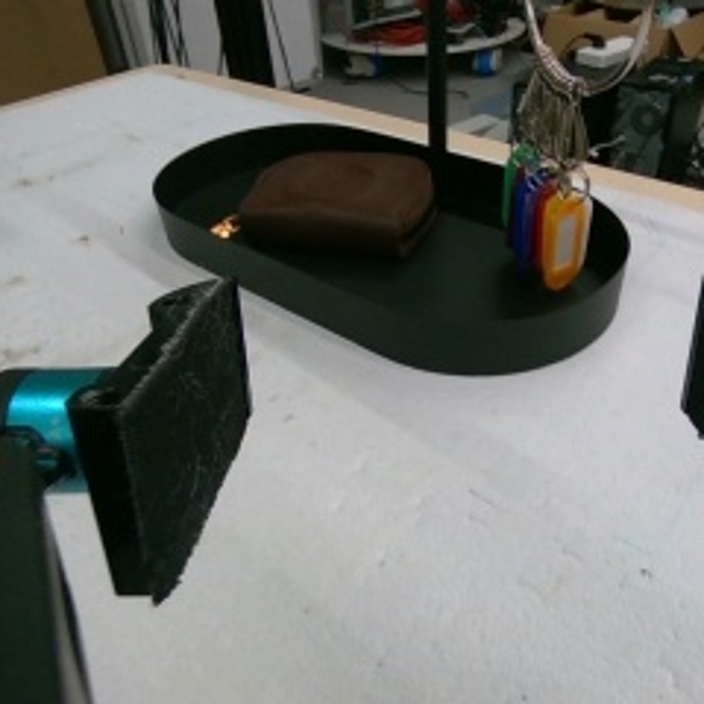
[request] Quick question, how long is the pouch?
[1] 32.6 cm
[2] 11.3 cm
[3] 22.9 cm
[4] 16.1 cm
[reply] 2
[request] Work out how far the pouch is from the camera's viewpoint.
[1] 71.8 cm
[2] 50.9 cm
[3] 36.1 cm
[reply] 3
